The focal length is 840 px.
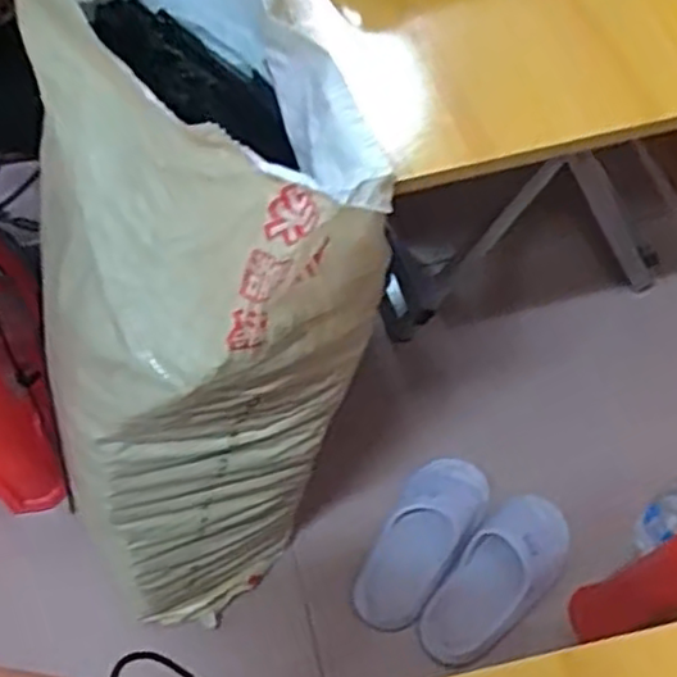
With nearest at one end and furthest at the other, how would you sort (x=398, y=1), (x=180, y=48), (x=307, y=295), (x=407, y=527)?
(x=307, y=295), (x=180, y=48), (x=398, y=1), (x=407, y=527)

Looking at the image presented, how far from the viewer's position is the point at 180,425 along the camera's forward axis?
0.646 metres

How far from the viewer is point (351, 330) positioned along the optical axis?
0.661 m

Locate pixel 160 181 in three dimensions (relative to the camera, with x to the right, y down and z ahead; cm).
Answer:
(-11.6, -10.1, 55.5)

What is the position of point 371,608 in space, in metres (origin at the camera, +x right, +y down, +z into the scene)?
(0.037, 0.304, 0.926)

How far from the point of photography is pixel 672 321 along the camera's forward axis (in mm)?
1184

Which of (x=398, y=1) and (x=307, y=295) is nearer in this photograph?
(x=307, y=295)

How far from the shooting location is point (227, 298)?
0.533 metres

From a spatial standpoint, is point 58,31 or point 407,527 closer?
point 58,31

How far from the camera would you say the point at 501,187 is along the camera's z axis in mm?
1007

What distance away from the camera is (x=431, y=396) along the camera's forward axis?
1.189 metres

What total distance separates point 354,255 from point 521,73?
437 mm

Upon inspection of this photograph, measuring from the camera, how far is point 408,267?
1097 millimetres

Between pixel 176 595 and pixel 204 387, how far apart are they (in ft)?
1.354

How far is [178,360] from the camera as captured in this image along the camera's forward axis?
0.569 metres

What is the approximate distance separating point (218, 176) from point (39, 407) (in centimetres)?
59.3

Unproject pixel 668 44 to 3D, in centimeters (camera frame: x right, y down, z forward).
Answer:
(36.0, -31.9, 94.7)

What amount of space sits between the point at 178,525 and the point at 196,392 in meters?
0.252

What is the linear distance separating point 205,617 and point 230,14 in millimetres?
636

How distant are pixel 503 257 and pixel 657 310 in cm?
22.8

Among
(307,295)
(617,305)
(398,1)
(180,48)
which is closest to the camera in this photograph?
(307,295)

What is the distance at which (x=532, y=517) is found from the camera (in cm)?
97.2

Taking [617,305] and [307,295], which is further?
[617,305]
